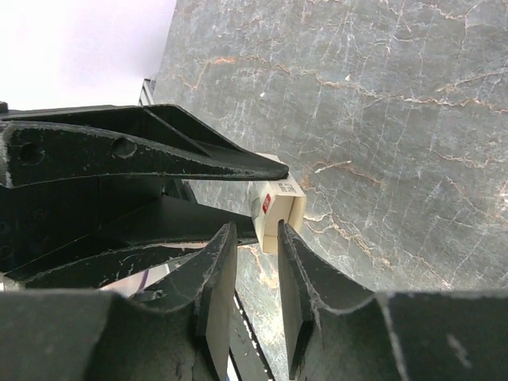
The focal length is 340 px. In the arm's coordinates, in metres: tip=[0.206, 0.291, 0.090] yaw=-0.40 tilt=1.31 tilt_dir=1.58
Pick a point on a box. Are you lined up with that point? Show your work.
Box: pixel (277, 198)
Going straight down, the gripper lands at: (378, 237)
Gap right in the image ~ 0.003 m
Gap up in the image ~ 0.015 m
Image right, in the arm's axes = (cos(yaw), sin(yaw)) = (cos(-0.40), sin(-0.40)) = (0.921, -0.389)
Image up, in the arm's axes = (-sin(yaw), cos(yaw)) = (0.389, 0.921)
Move = gap right * image right + gap up * image up = 0.003 * (0.921, -0.389) + 0.015 * (0.389, 0.921) = (0.009, 0.013) m
Target = tip + move = (0.206, 0.291) + (0.009, 0.013) = (0.215, 0.304) m
Length of the move = sqrt(0.009**2 + 0.013**2) = 0.016 m
Lined up (within 0.02 m)? 0.016 < 0.02, so yes
